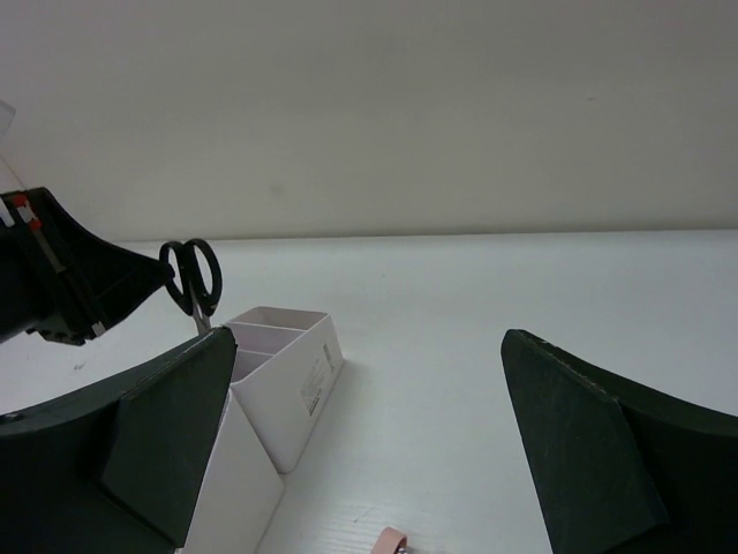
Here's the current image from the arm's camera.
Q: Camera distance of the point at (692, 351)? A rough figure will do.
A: Approximately 43 cm.
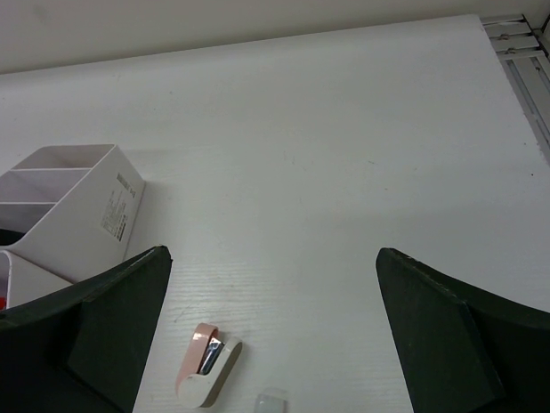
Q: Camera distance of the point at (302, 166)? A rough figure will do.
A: Approximately 40 cm.
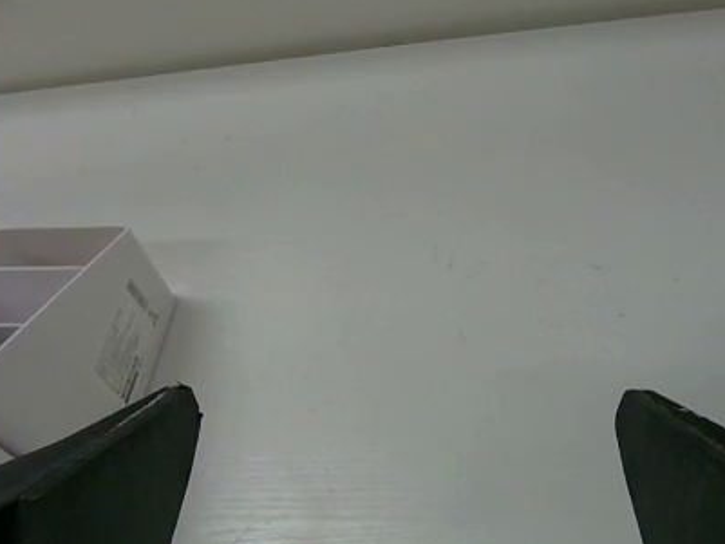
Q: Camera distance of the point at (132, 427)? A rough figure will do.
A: Approximately 12 cm.
